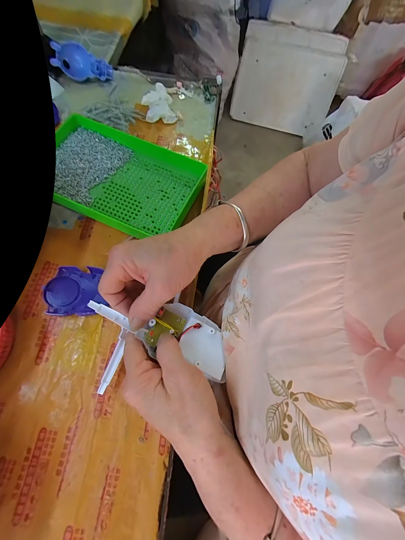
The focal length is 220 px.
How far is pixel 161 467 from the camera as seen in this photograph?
0.763ft

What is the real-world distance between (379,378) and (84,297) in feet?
1.007

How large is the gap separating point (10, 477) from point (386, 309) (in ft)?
1.228

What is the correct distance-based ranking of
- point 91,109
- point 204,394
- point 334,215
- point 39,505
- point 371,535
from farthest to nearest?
point 91,109 > point 39,505 > point 204,394 > point 334,215 > point 371,535

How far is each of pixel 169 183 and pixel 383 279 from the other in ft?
1.025

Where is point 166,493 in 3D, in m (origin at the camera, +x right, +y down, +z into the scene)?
(-0.037, 0.229, 0.227)

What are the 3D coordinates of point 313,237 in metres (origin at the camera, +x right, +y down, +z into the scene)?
(0.080, -0.023, 0.160)

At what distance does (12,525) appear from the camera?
217mm

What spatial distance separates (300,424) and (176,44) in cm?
149.6

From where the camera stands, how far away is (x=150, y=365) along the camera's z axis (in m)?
0.202

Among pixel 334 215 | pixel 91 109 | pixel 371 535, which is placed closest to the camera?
pixel 371 535

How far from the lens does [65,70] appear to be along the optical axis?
42.2 centimetres

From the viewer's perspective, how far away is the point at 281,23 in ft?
3.833

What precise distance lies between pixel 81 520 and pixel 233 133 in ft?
5.397

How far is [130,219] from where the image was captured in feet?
1.083

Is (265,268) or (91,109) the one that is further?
(91,109)

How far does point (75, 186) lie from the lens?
334 millimetres

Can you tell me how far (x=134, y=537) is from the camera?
0.718 feet

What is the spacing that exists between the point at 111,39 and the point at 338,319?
78.7 cm

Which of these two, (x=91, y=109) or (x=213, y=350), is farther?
(x=91, y=109)

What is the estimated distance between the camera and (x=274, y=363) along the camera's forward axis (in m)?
0.176

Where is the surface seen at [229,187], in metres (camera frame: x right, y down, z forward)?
(0.155, -0.472, 1.261)

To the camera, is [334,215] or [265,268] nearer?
[334,215]
